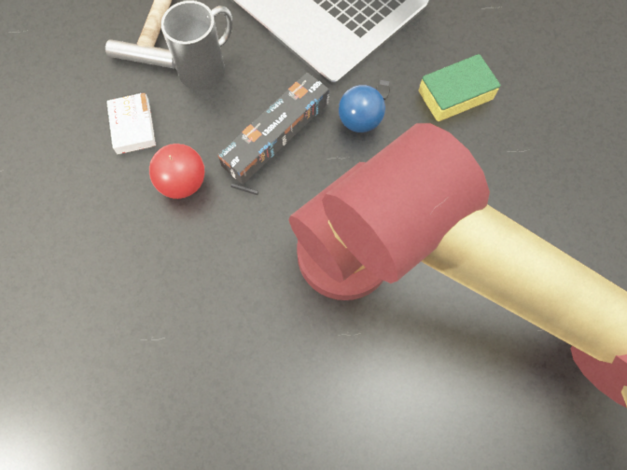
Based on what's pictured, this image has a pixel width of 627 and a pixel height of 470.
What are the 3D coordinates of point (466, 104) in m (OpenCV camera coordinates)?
(0.224, -0.191, 0.846)

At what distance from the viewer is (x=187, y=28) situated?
843 mm

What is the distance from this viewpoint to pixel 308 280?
749 millimetres

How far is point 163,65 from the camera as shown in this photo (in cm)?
87.8

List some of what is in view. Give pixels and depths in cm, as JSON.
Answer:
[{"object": "sponge", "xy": [458, 87], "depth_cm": 83.6}, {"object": "hammer", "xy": [145, 41], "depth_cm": 87.8}, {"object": "ball", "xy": [361, 108], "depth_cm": 79.3}, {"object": "mug", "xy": [201, 53], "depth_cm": 79.9}]

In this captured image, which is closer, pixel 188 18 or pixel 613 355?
pixel 613 355

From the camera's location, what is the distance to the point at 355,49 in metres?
0.887

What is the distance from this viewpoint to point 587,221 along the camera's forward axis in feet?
2.635

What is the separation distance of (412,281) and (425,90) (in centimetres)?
28.8

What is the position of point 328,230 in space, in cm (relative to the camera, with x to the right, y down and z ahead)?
(1.6, -0.5, 61.1)

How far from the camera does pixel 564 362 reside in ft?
2.418

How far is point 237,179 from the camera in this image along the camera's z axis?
818mm

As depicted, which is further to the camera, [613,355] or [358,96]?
[358,96]

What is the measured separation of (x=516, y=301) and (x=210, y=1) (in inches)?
27.63

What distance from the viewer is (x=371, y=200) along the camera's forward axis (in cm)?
45.6

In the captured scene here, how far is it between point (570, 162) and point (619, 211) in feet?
0.302

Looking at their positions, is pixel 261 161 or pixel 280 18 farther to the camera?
pixel 280 18

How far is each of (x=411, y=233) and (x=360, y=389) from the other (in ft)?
1.085
